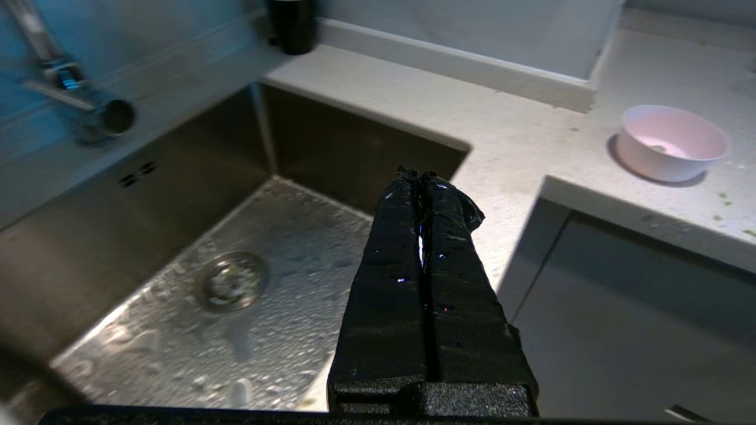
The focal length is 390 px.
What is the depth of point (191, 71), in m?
0.645
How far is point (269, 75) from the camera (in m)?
0.658
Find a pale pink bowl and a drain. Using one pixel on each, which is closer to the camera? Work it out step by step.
Pale pink bowl: pixel (673, 143), depth ≈ 52.5 cm
Drain: pixel (232, 279), depth ≈ 61.8 cm
Depths: 52.5 < 61.8
Answer: pale pink bowl
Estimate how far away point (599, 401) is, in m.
0.773
